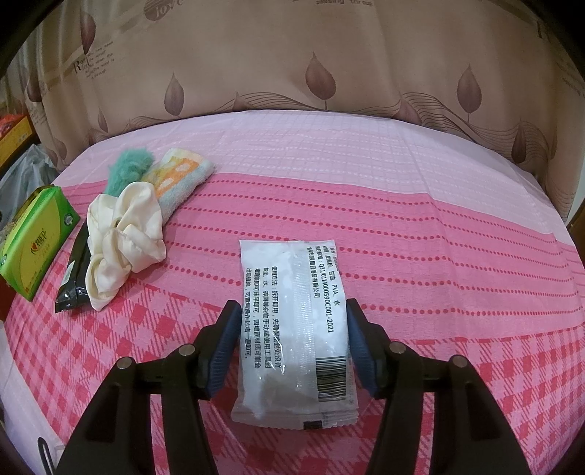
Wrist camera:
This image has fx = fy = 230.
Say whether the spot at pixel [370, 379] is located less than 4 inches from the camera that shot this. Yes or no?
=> yes
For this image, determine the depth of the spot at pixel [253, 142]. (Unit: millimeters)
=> 261 millimeters
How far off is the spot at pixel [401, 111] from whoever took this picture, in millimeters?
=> 285 millimeters
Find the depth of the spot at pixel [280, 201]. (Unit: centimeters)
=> 18.5 centimeters
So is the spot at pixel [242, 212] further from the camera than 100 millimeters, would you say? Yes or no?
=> yes
